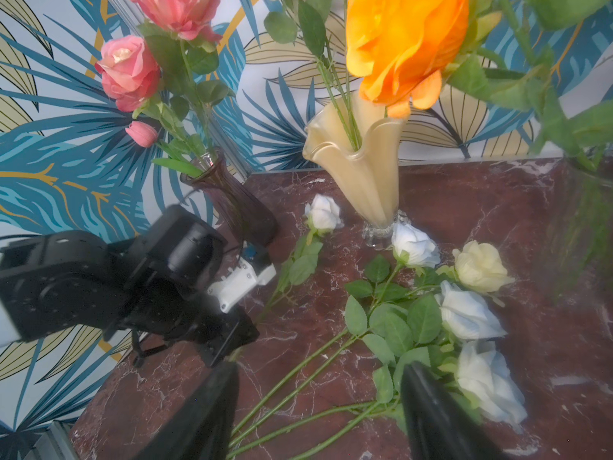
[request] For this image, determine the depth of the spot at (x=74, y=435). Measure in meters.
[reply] Depth: 0.527 m.
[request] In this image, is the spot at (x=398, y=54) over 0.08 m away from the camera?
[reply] Yes
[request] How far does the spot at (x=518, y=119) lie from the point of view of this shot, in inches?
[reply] Its depth is about 17.5 in.
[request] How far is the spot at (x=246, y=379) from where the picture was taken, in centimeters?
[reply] Somewhere near 43.7 cm.
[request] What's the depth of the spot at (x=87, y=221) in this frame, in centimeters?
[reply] Looks like 59.0 cm.
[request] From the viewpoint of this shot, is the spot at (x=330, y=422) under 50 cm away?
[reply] Yes
